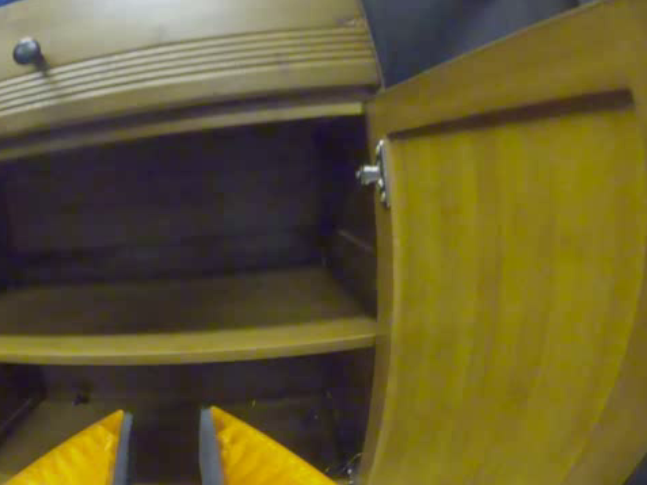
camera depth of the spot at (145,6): 27.8 cm
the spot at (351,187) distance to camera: 43.6 cm
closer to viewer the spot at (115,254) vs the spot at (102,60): the spot at (102,60)
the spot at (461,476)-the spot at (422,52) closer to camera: the spot at (461,476)
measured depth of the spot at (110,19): 27.3 cm
